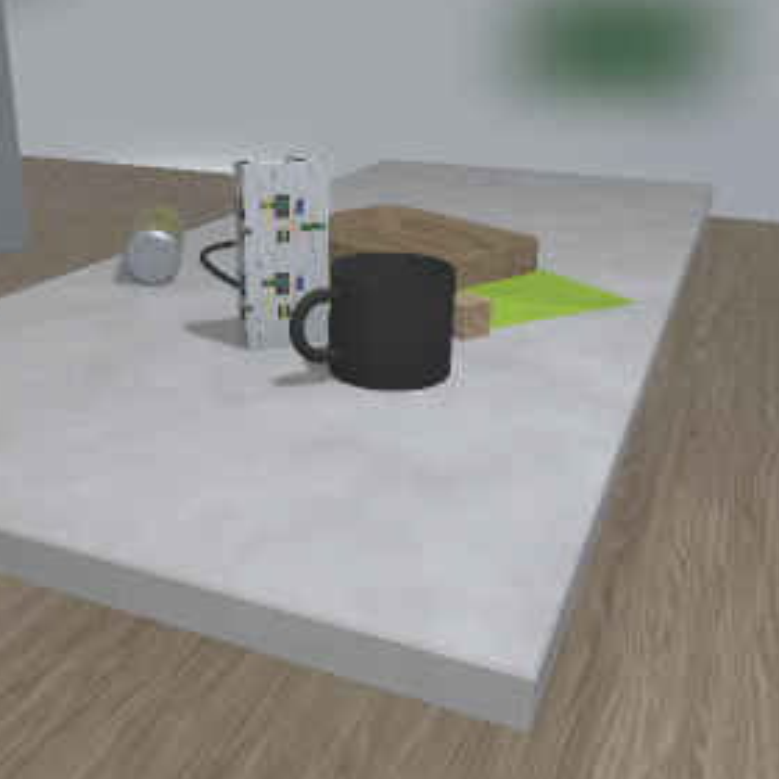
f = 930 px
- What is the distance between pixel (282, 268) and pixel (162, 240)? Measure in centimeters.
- 20.2 cm.
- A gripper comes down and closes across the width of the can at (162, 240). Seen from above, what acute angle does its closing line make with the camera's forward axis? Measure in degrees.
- 80 deg.
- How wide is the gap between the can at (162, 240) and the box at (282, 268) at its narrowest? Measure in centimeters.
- 17.2 cm.
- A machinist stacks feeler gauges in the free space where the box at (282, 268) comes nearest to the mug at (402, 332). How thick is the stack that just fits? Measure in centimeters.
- 3.1 cm.
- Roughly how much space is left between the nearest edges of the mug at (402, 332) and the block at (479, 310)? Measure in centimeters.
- 4.4 cm.
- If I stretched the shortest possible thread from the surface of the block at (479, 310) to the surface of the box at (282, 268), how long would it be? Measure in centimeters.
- 9.5 cm.
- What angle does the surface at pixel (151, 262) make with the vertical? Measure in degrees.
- 0 deg.
